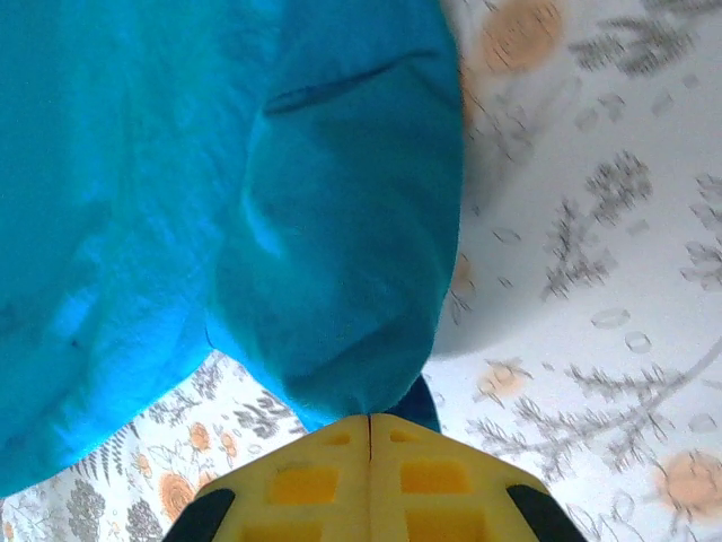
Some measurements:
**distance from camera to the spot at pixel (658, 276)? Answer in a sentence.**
The distance between the lens and the spot at pixel (658, 276) is 5.5 inches.

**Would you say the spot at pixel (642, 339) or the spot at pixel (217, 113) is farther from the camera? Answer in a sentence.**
Depth comparison of the spot at pixel (642, 339) and the spot at pixel (217, 113): the farther is the spot at pixel (217, 113).

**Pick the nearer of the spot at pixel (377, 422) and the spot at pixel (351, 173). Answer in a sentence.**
Of the spot at pixel (377, 422) and the spot at pixel (351, 173), the lower depth value goes to the spot at pixel (377, 422).

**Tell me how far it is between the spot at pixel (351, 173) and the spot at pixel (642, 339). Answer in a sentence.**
The segment joining the spot at pixel (351, 173) and the spot at pixel (642, 339) has a length of 4.4 inches.

